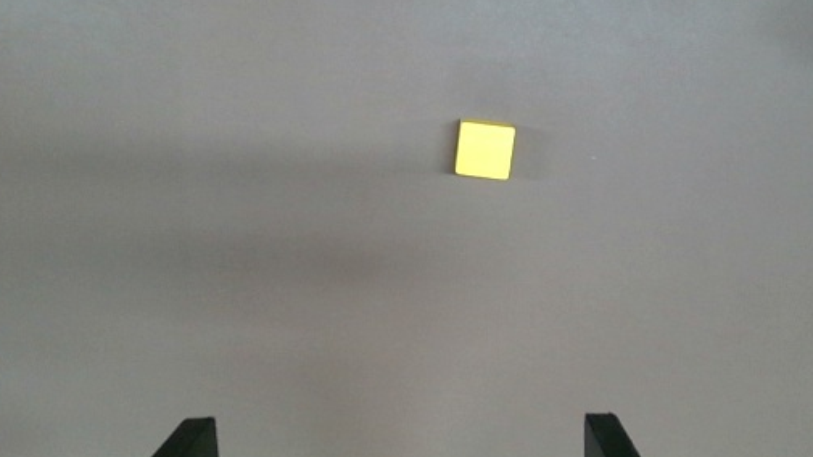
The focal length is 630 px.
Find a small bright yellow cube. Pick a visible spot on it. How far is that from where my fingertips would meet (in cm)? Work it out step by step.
Where the fingertips would meet: pixel (402, 427), depth ≈ 16.4 cm
Small bright yellow cube: pixel (483, 142), depth ≈ 58.5 cm
Forward = object depth − fingertip depth = 58.5 − 16.4 = 42.1 cm
Right of the fingertips ≈ 4.8 cm
Down from the fingertips ≈ -11.4 cm
Distance = √(forward² + right² + down²) = √(42.1² + 4.8² + (-11.4)²) = 43.9 cm
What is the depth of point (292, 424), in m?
0.690
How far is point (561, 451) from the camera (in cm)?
69.1
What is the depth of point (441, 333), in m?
0.664
